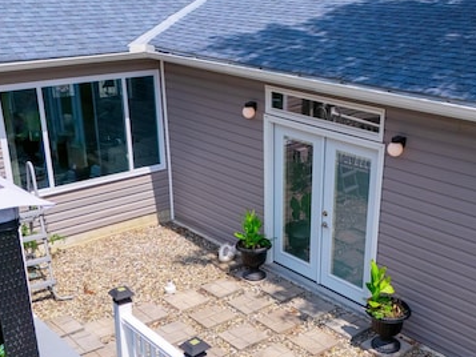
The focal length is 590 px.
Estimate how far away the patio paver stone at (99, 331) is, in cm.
645.9
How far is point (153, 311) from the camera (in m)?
6.758
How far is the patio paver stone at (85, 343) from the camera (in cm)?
618.8
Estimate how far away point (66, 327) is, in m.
6.488
